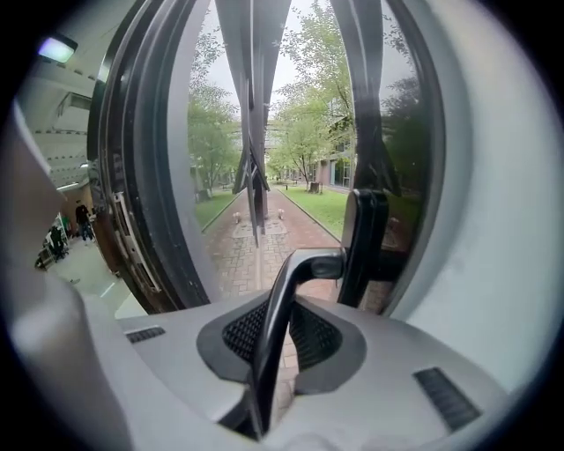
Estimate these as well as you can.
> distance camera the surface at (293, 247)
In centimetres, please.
222.0 centimetres.
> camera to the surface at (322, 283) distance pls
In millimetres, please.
1508 millimetres.
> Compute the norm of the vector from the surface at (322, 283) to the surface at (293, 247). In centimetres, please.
83.2 centimetres.
